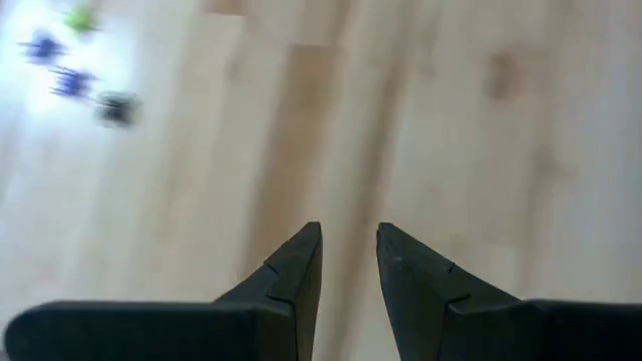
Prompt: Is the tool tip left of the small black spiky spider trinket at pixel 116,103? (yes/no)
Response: No

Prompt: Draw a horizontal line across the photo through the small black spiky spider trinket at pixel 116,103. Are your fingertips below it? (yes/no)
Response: Yes

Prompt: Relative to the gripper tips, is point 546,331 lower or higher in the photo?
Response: Lower

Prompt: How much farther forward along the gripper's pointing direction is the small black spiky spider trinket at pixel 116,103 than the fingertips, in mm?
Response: 173

